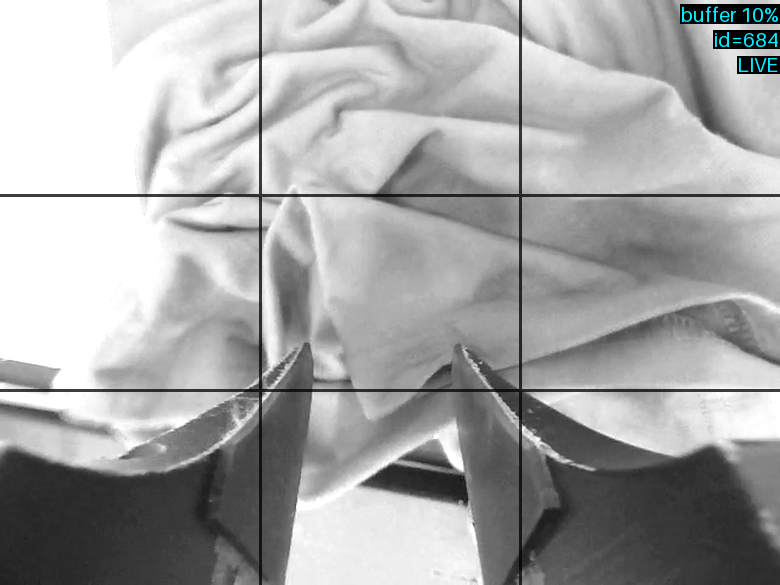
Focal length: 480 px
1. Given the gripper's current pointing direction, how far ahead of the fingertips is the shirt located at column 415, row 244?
Close to 2.3 centimeters.
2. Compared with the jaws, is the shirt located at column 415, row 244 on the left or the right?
From what I can see, right.
